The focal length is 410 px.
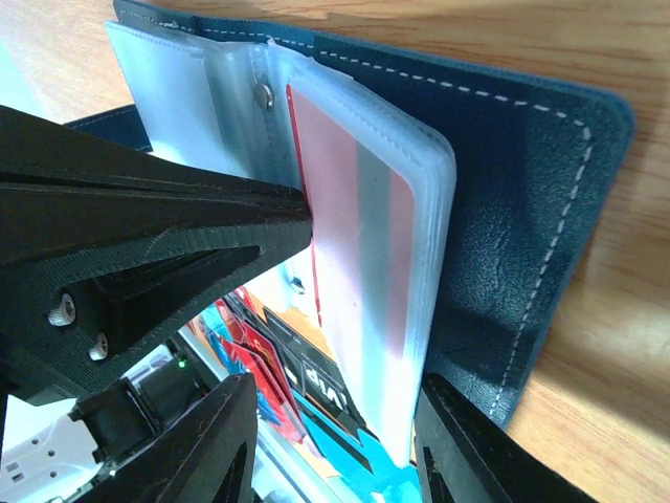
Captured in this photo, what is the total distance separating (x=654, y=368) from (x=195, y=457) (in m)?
0.073

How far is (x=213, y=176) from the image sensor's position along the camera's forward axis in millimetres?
103

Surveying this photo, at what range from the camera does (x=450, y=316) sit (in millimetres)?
90

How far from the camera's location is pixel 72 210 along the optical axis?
0.261 feet

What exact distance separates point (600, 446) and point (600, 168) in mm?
61

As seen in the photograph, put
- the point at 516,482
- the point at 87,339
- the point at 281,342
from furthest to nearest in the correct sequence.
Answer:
the point at 281,342
the point at 87,339
the point at 516,482

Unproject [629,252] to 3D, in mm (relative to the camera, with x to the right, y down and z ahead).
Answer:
(43, 0, 59)

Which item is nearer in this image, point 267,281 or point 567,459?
point 567,459

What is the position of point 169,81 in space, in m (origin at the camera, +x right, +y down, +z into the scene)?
(-0.044, -0.046, 0.111)

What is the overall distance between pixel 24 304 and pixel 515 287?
0.091 meters

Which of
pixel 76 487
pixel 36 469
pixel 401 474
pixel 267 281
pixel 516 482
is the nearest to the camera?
pixel 516 482

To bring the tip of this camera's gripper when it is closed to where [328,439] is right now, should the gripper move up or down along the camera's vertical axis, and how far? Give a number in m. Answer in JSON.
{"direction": "down", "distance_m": 0.075}

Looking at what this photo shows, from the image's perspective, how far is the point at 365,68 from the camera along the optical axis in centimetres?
7.4

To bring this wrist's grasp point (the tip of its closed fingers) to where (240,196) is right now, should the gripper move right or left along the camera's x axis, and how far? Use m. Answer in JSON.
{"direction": "left", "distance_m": 0.024}

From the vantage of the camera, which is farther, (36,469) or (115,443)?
(115,443)

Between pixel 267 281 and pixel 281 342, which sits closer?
pixel 267 281

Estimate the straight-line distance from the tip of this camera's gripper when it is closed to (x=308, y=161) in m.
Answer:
0.055

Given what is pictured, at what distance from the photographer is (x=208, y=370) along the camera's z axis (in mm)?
479

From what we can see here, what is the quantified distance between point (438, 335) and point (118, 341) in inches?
3.31

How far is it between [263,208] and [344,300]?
33 mm

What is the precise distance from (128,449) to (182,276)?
39.7 cm

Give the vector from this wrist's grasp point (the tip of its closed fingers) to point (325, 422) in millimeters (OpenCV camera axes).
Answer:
(-4, 59, 125)

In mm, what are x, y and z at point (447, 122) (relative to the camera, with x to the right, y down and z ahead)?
(19, -20, 66)

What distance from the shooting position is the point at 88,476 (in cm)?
38.8

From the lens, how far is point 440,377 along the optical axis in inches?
3.36

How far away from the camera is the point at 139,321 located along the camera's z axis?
113mm

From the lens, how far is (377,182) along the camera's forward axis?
72 millimetres
